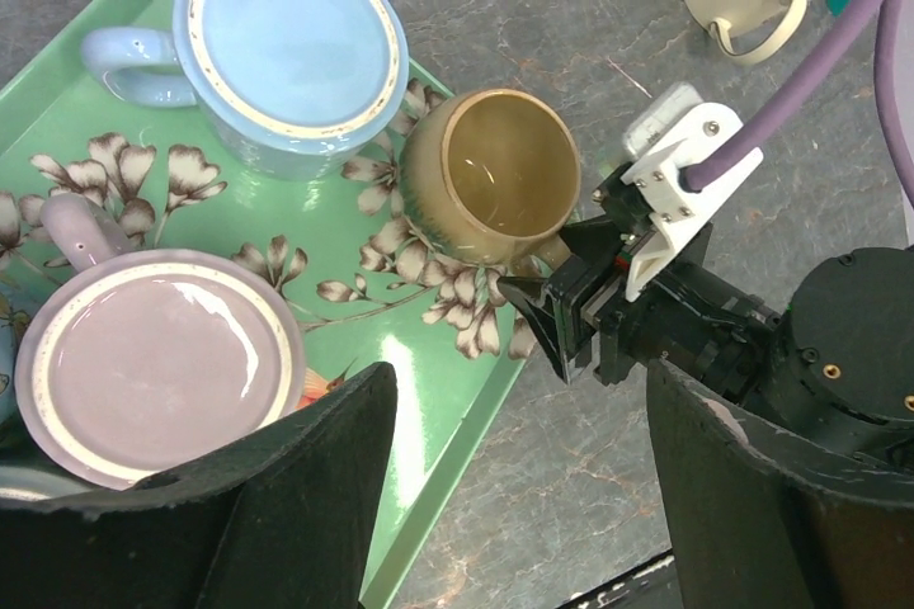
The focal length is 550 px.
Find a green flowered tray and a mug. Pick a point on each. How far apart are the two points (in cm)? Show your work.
Green flowered tray: at (392, 305), depth ≈ 35.3 cm
Mug: at (295, 64), depth ≈ 24.9 cm
Gap across the image ≈ 11.2 cm
Depth gap = 35.3 - 24.9 = 10.4 cm
Distance = sqrt(gap across the image^2 + depth gap^2) = sqrt(11.2^2 + 10.4^2) = 15.3 cm
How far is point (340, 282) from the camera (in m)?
0.338
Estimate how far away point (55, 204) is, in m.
0.221
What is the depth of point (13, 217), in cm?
26.7
